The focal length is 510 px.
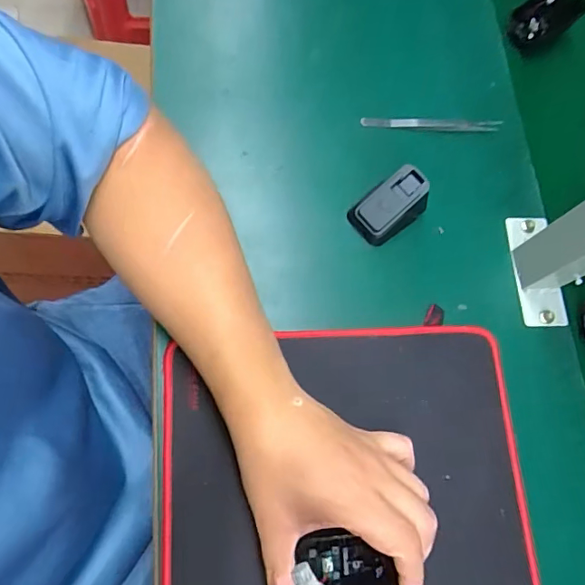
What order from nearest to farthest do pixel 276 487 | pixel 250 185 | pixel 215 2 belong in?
pixel 276 487, pixel 250 185, pixel 215 2

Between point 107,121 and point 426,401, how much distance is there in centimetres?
30.4

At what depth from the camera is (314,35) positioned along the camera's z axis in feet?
1.672

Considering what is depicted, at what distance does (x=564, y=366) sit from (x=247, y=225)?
288 mm

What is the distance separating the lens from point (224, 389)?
346 mm

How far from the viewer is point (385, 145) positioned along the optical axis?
0.464 metres

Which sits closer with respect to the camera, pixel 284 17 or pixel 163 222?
pixel 163 222

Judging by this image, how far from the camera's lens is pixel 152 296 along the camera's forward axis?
1.148ft

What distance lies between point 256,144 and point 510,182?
23.3 centimetres

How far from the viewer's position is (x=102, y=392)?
18.39 inches

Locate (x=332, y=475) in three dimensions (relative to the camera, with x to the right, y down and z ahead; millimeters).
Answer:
(25, 112, 308)

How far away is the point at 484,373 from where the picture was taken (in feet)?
1.336

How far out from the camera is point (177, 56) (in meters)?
0.476

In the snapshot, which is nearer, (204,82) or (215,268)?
(215,268)

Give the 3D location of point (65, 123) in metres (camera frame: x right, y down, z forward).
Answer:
(-0.130, -0.097, 0.290)

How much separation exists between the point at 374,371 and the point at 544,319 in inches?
6.06

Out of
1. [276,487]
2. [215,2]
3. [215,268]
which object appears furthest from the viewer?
[215,2]

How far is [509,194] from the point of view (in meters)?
0.458

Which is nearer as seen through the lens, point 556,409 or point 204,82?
point 556,409

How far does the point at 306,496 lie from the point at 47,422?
0.578 ft

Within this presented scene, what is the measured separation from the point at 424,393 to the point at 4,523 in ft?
0.956

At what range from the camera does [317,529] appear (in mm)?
307

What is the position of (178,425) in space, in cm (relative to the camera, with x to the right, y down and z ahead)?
(-8.6, 10.0, 38.2)
